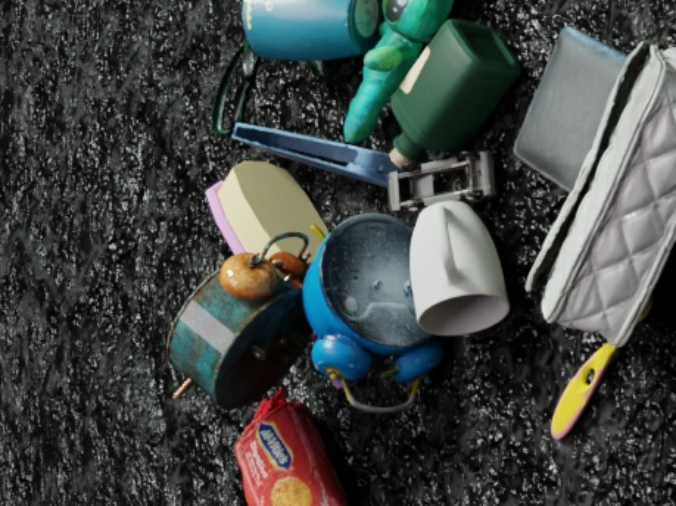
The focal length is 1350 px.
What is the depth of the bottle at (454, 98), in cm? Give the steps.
Edge pixels: (491, 28), (394, 160)
Physical span ≈ 13.3 cm
Span in pixels = √((491 - 394)² + (160 - 28)²) = 164 px
Distance from the camera = focal length × physical span / span in pixels = 1350 × 13.3 / 164 = 109.5 cm
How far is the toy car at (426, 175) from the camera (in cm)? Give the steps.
Edge pixels: (386, 188), (494, 172)
Physical span ≈ 8.8 cm
Span in pixels = √((494 - 386)² + (188 - 172)²) = 109 px
Distance from the camera = focal length × physical span / span in pixels = 1350 × 8.8 / 109 = 109.0 cm
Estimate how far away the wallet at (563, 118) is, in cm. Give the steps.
Edge pixels: (596, 39), (541, 175)
Physical span ≈ 10.9 cm
Span in pixels = √((596 - 541)² + (175 - 39)²) = 147 px
Distance from the camera = focal length × physical span / span in pixels = 1350 × 10.9 / 147 = 100.1 cm
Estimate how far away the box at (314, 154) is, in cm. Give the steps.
Edge pixels: (231, 131), (397, 173)
Physical span ≈ 15.3 cm
Span in pixels = √((397 - 231)² + (173 - 131)²) = 171 px
Distance from the camera = focal length × physical span / span in pixels = 1350 × 15.3 / 171 = 120.8 cm
